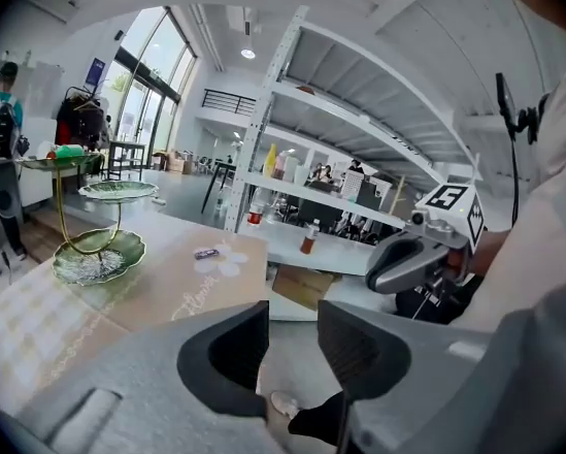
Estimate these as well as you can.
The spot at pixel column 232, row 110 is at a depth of 5401 millimeters.
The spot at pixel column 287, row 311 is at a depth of 1059 millimeters.
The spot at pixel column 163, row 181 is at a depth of 3136 millimeters.
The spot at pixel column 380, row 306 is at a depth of 1288 millimeters.
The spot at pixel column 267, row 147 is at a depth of 5795 millimeters.
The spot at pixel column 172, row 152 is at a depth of 4403 millimeters.
